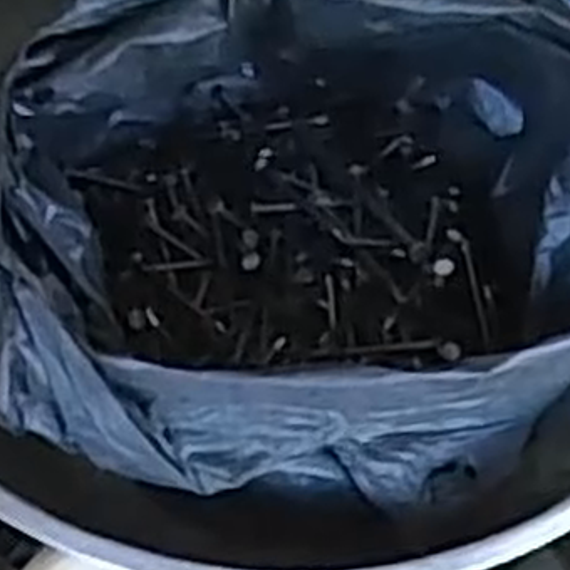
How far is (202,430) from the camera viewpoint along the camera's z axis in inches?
12.38

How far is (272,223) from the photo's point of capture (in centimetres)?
38.8

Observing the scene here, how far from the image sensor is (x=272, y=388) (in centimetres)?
30.6

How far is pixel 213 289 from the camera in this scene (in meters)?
0.378

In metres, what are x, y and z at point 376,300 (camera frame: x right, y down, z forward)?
(0.025, 0.004, 0.372)

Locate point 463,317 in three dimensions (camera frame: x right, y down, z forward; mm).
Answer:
(51, 9, 382)

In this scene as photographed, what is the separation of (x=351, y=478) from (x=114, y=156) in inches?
5.76

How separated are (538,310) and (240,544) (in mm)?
103

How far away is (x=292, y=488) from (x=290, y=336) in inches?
2.18

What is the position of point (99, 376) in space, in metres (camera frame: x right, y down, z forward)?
(-0.042, 0.021, 0.306)

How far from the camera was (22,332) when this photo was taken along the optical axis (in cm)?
30.2

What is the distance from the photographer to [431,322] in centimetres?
37.6

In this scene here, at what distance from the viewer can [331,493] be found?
331 mm

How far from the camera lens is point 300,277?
375 mm

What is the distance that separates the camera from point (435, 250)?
1.246 ft
